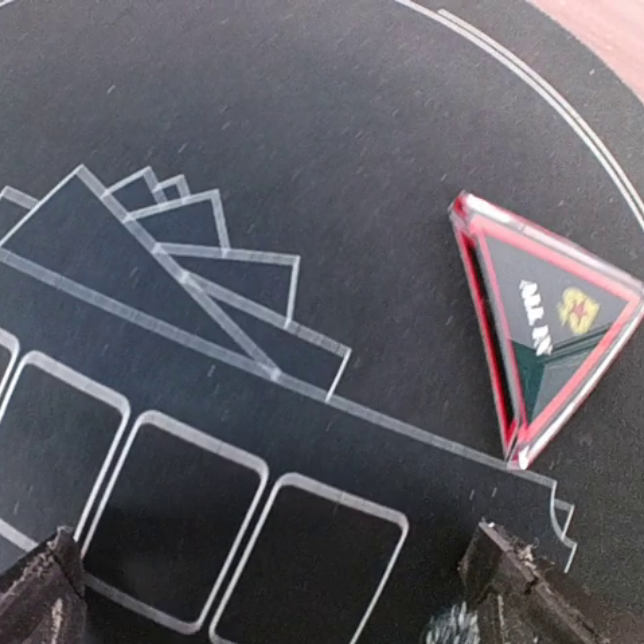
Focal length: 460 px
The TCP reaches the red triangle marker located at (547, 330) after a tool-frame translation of 0.069 m right, 0.044 m up and 0.030 m forward.
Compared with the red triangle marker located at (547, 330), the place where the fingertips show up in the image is lower.
